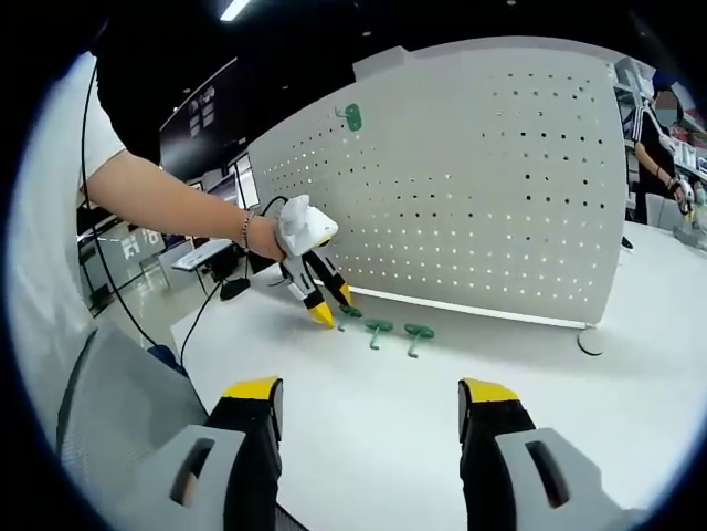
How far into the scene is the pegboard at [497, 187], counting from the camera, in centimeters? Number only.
23.9
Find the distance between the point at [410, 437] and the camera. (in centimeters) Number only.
18.2
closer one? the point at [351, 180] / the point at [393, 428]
point at [393, 428]
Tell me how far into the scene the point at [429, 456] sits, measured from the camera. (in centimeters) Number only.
15.8
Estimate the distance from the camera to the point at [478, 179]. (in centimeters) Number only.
25.0
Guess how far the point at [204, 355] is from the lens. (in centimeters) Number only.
34.4
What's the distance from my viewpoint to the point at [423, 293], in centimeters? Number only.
37.9
